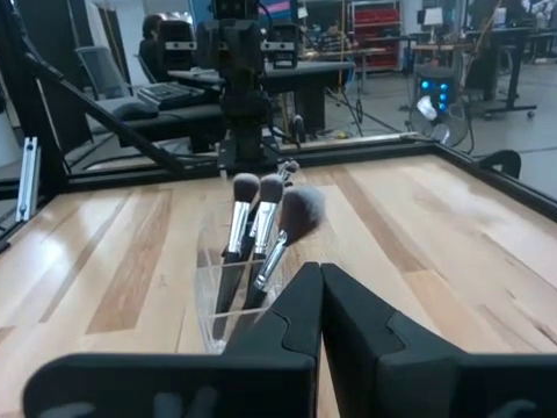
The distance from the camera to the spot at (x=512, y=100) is 4.15 m.
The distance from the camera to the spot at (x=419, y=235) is 0.45 m.
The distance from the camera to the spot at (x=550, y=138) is 3.38 m.
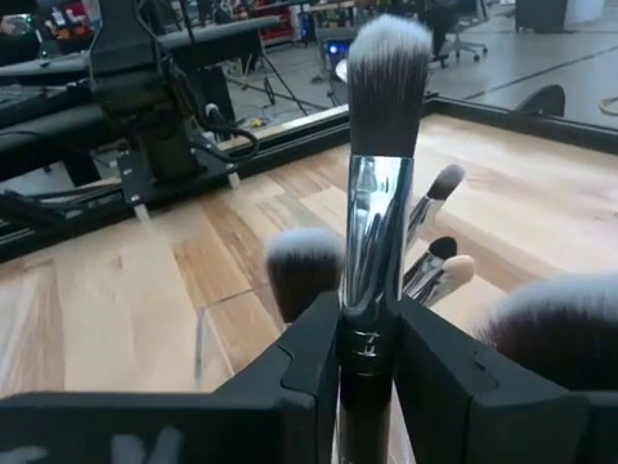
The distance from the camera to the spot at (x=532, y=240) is 0.29 m.
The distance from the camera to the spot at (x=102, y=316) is 0.31 m.
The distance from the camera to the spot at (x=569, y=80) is 3.20 m.
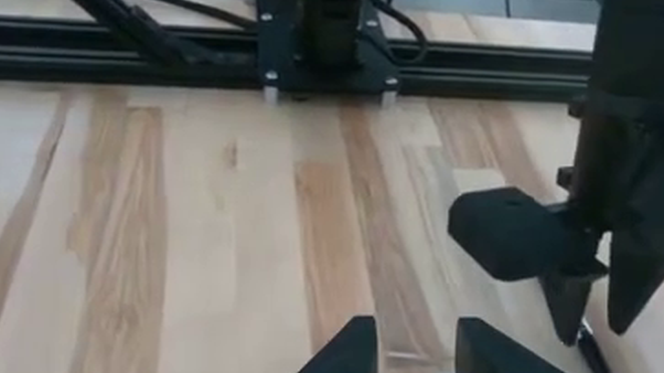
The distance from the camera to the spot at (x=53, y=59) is 0.51 m.
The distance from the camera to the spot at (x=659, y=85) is 0.26 m.
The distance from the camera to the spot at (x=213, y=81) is 0.53 m.
